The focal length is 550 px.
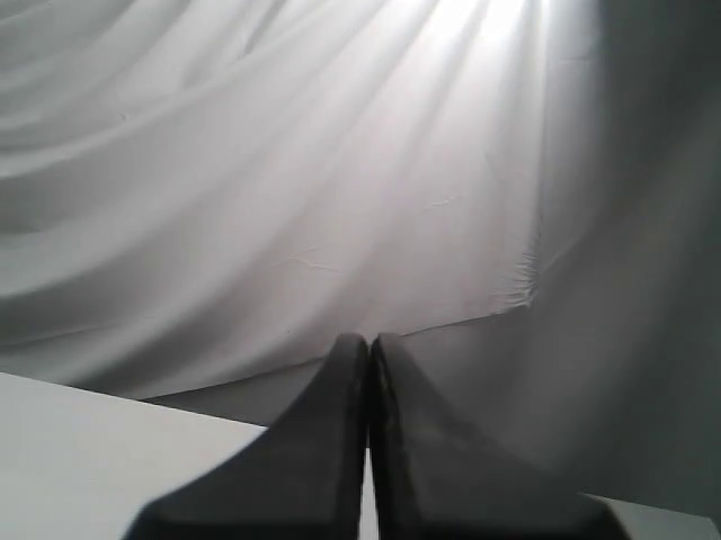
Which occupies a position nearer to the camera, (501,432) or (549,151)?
(549,151)

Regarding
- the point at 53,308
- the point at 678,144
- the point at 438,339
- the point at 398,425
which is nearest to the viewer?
the point at 398,425

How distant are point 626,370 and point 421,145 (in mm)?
570

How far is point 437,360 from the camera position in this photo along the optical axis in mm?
1140

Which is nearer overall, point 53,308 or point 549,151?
point 549,151

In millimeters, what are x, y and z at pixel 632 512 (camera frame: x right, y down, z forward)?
(383, 372, 785)

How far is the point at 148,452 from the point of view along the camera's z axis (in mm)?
842

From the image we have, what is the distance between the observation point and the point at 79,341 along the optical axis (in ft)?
4.208

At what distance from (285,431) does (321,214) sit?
3.466ft

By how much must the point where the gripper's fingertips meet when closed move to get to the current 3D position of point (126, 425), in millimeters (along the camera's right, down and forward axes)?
(-380, 257, 790)

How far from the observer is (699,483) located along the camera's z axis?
103.3 cm

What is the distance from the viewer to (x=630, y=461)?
3.496 ft

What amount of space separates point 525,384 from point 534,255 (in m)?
0.260

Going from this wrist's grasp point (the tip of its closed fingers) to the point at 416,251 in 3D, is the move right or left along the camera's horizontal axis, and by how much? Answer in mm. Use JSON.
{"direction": "right", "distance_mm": 112}

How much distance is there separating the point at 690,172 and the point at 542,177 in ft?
0.787

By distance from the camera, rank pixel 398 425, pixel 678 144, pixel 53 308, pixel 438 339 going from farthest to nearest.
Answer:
pixel 53 308
pixel 438 339
pixel 678 144
pixel 398 425

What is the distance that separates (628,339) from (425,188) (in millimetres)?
468

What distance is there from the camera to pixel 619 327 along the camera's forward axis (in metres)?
1.038

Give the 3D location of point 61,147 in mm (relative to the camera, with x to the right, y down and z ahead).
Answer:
(-638, -213, 1199)

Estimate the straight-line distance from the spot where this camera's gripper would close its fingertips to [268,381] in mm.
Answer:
1164

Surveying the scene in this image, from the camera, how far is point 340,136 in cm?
108.9

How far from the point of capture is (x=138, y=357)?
126.4 centimetres

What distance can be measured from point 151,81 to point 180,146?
0.143 metres

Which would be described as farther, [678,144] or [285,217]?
[285,217]

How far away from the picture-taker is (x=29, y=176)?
1.216 meters

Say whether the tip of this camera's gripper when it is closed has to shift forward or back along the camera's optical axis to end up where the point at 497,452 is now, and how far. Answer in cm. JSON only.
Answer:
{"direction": "back", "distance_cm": 5.0}

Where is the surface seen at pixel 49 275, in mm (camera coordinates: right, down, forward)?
(-692, 62, 1249)
